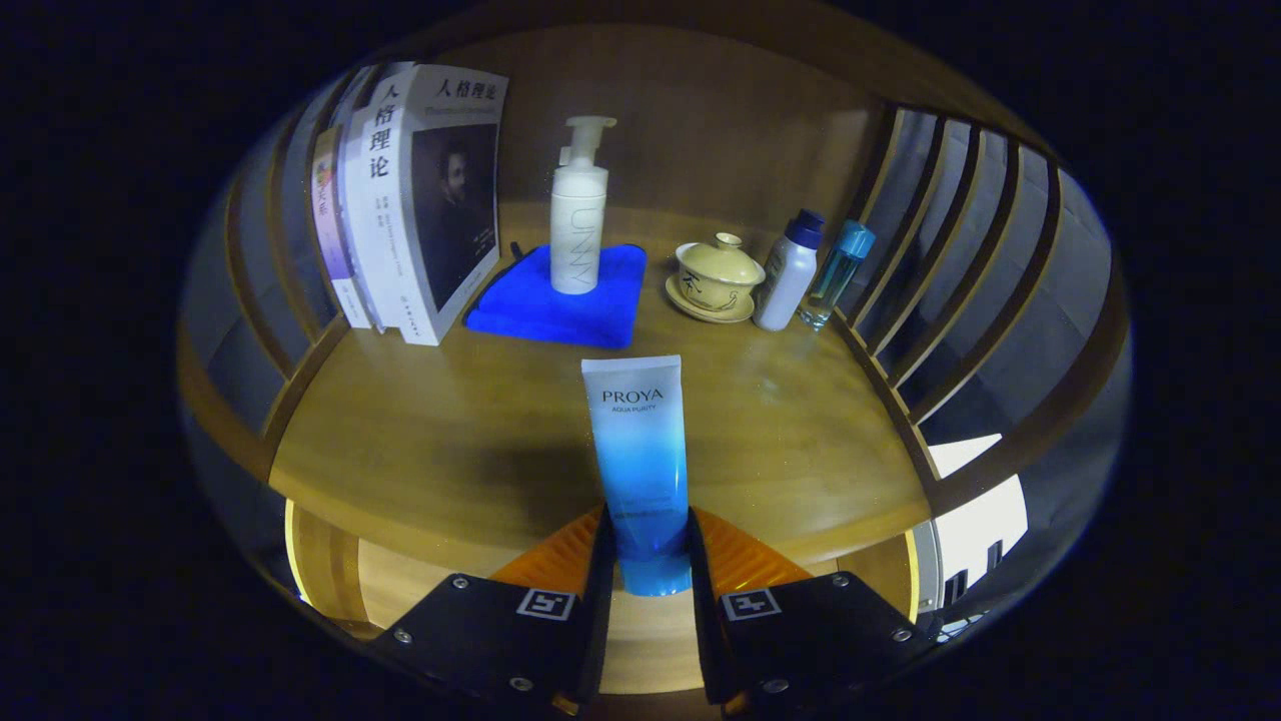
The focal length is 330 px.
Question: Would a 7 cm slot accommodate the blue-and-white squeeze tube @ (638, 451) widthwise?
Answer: Yes

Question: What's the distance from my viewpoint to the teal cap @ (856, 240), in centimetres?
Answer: 23.5 cm

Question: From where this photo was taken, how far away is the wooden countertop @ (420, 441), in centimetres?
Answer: 16.7 cm

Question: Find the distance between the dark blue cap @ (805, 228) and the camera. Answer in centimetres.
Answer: 21.9 cm

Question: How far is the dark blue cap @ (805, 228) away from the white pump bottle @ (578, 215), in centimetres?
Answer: 17.8 cm

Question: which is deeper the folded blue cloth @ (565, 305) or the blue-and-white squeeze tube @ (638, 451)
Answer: The folded blue cloth

